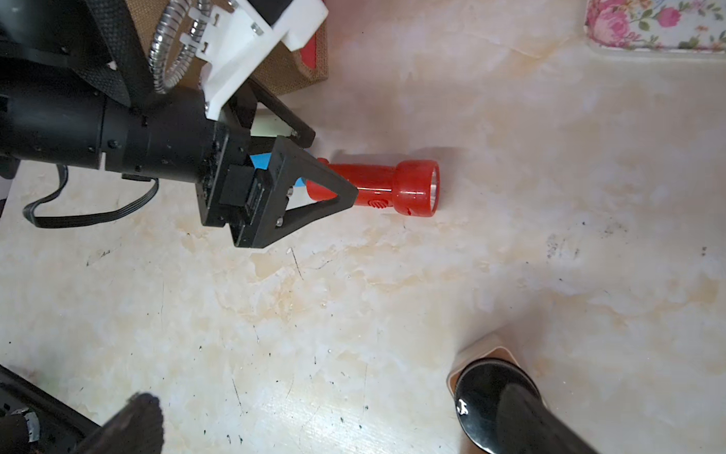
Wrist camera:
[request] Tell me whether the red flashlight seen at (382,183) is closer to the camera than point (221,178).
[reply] No
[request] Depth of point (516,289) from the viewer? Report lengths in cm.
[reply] Around 29.5 cm.
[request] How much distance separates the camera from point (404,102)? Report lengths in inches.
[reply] About 13.9 in.
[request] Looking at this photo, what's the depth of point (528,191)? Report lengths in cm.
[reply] Roughly 30.6 cm from the viewpoint.
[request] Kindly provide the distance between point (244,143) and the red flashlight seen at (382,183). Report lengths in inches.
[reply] It's about 5.5 in.
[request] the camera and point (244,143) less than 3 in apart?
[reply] No
